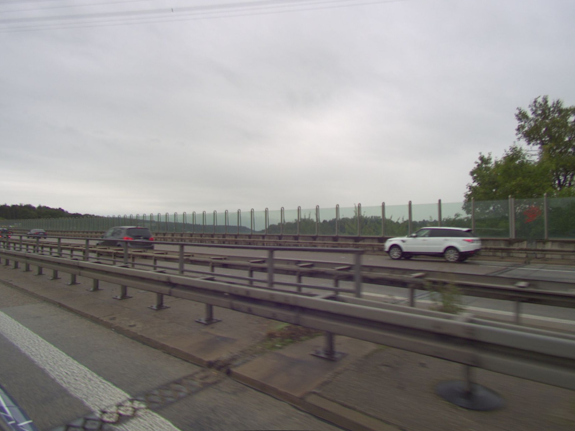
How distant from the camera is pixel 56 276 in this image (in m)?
10.4

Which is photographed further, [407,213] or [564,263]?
[407,213]

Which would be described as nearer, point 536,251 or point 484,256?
point 484,256

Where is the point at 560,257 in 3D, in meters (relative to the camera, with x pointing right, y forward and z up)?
(14.72, 19.68, -2.20)

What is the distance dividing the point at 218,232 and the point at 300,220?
452 inches

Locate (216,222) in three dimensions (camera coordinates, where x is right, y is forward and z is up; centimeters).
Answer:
(-795, 3966, -78)

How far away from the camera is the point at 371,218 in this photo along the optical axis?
1067 inches

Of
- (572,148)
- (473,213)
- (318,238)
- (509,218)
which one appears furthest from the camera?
(572,148)

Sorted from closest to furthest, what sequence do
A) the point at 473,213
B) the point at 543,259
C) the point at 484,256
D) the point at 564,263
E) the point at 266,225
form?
the point at 484,256
the point at 564,263
the point at 543,259
the point at 473,213
the point at 266,225

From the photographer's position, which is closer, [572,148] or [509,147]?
[509,147]

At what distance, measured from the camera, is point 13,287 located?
339 inches

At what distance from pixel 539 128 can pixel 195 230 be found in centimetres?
3965

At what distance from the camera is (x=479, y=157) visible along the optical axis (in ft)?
98.6

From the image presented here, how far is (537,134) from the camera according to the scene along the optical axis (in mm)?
39821

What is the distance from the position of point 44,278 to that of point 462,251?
17331 millimetres

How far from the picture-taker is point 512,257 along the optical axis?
16630 mm

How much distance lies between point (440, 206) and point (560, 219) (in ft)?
20.9

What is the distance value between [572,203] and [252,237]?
25009mm

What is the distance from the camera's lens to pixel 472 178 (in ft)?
103

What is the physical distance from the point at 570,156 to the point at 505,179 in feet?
72.5

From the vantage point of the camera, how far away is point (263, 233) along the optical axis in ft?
112

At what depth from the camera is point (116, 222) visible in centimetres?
5503

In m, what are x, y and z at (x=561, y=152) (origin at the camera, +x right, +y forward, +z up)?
(28.19, 37.59, 6.32)
